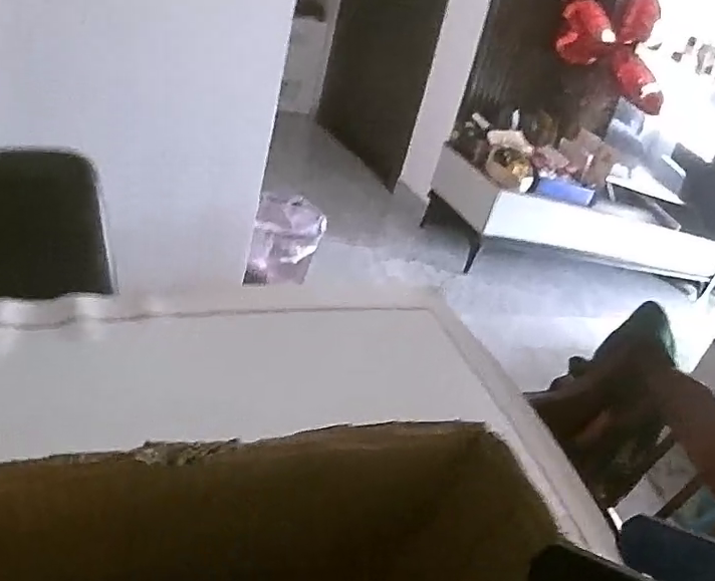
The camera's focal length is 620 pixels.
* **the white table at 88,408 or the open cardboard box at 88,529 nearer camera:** the open cardboard box
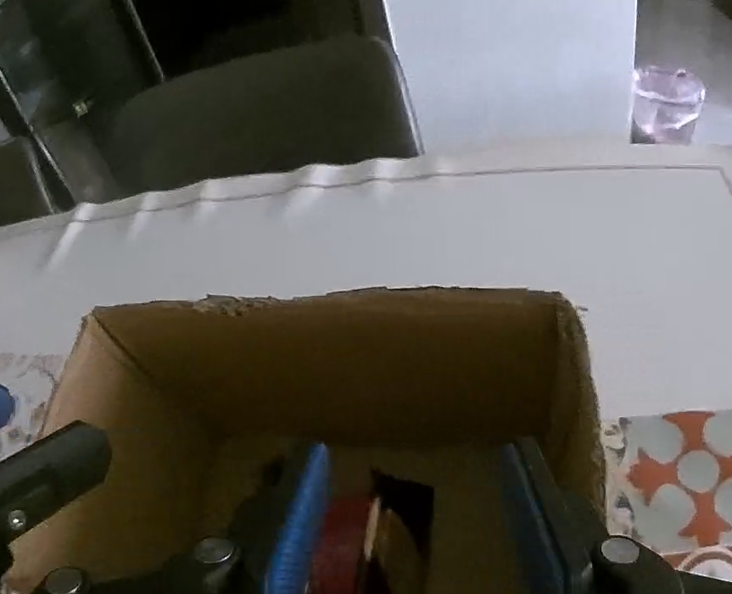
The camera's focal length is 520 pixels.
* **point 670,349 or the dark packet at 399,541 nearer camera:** the dark packet at 399,541
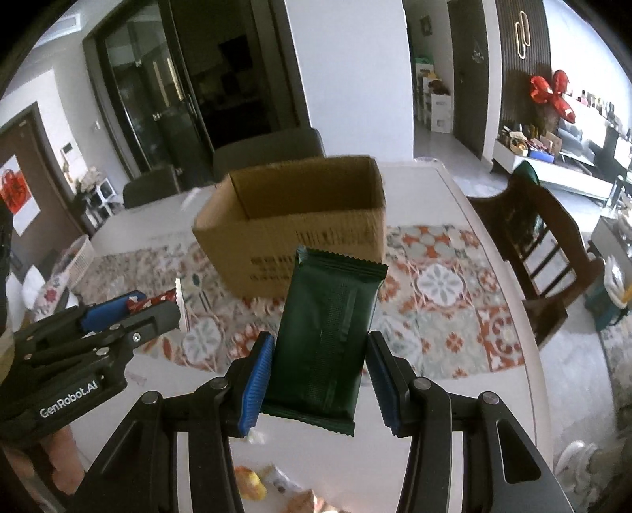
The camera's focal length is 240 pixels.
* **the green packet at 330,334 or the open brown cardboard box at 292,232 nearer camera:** the green packet
